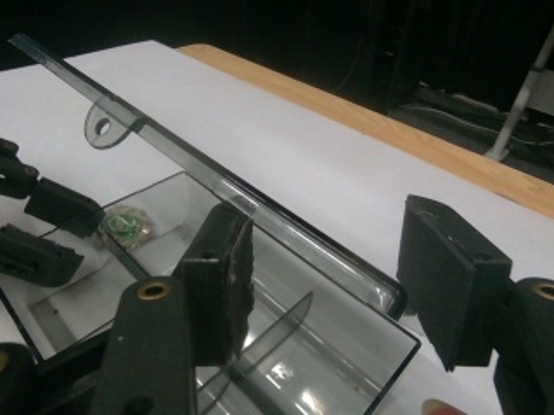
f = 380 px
Pixel [75, 125] appears at a camera distance of 39 cm.
Straight-line distance, pixel [303, 97] to pixel [412, 92]: 175 cm.
Pixel [456, 66] and pixel [173, 263] are 212 cm apart.
In the depth comparison of pixel [173, 263] and pixel [369, 189], the closer one is pixel [173, 263].
The z-distance from the camera to pixel [303, 97] is 51 cm.
The actual distance between pixel [9, 172] and pixel [369, 189] is close to 26 cm.
Comparing pixel [412, 92] and pixel [9, 172], the smaller distance from the camera belongs to pixel [9, 172].
